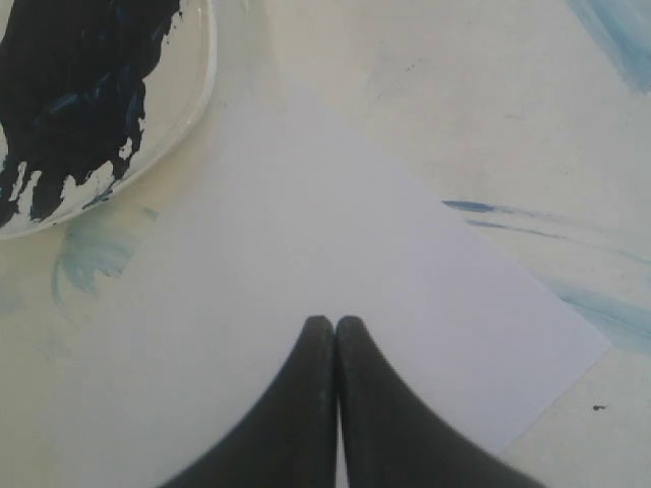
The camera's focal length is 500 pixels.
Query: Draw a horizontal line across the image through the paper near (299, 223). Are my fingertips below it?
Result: Yes.
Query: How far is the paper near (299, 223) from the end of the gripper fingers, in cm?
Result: Distance is 12.1 centimeters.
